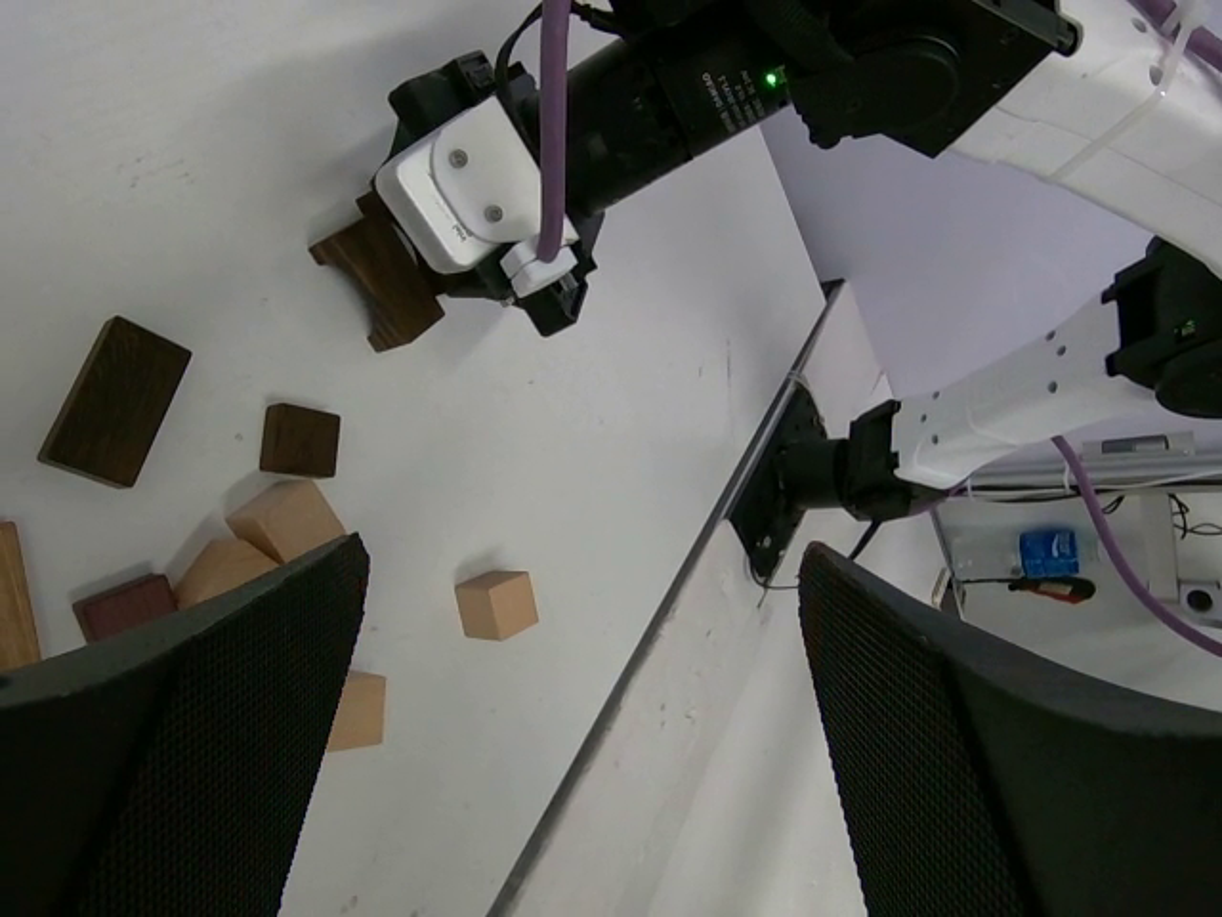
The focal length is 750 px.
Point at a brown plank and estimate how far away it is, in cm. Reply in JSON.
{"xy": [104, 430], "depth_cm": 27.2}
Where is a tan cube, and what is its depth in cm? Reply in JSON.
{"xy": [499, 610], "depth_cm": 39.2}
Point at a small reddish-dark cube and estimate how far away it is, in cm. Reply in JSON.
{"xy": [142, 600], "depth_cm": 27.7}
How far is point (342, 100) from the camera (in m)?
0.374
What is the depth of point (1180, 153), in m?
0.276
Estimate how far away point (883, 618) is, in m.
0.102
